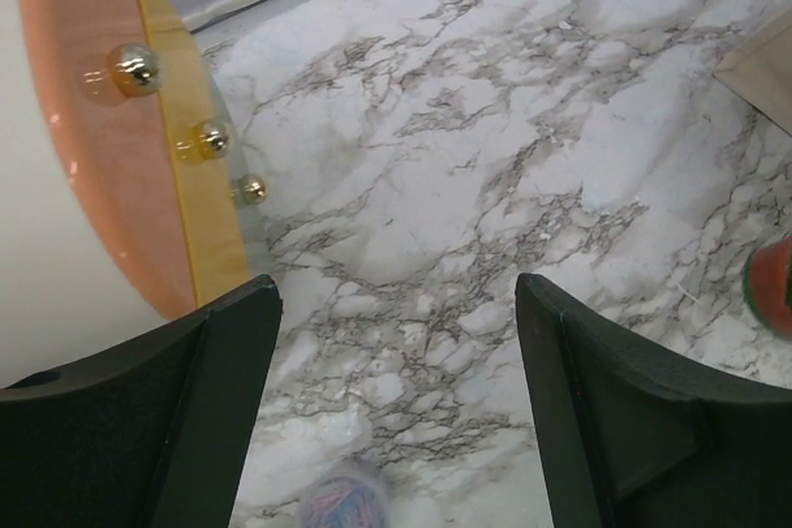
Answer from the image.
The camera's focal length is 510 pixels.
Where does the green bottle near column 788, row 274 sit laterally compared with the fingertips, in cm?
18.1 cm right, more or less.

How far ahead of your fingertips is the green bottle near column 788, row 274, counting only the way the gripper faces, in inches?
Approx. 2.0 in.

